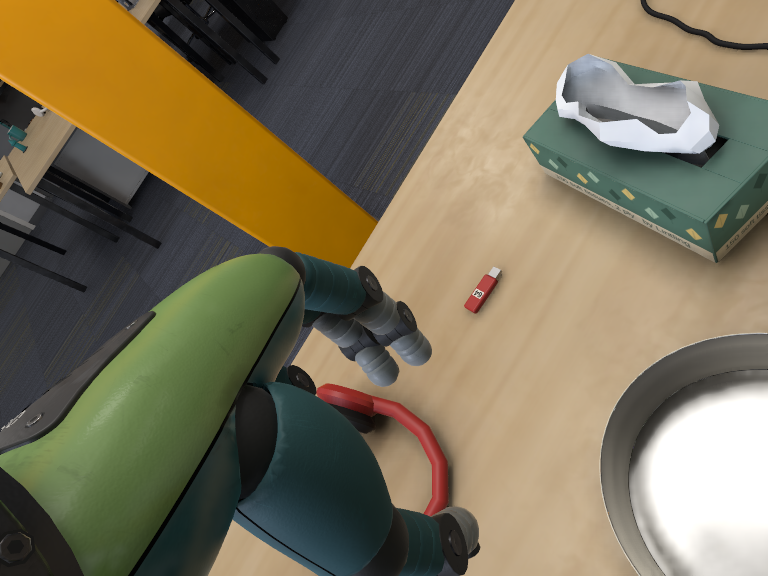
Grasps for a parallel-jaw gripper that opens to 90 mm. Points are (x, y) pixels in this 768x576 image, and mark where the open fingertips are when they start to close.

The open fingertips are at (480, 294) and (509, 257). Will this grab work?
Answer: No

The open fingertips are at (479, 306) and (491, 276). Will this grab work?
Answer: No

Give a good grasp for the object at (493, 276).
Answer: [[473, 284], [497, 297]]

